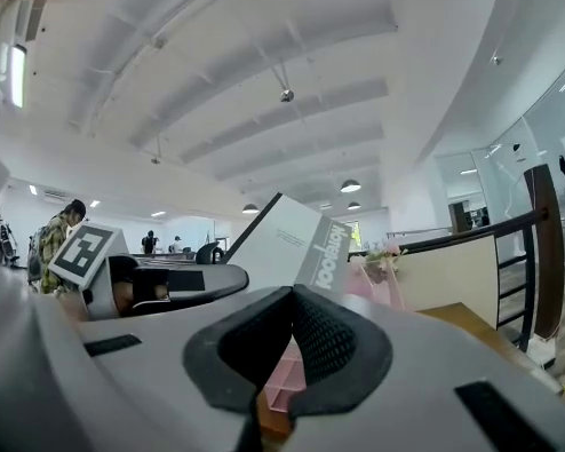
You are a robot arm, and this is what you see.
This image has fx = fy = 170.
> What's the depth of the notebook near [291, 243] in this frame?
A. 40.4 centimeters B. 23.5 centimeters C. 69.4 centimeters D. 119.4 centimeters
B
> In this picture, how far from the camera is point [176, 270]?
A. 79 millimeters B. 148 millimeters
B
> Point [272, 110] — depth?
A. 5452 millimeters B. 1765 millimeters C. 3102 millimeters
C
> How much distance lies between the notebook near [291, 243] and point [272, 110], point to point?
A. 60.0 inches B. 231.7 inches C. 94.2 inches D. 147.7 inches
D
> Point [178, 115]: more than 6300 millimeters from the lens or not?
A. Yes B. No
B
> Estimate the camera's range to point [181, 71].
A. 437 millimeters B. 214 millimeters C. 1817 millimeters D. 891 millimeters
C
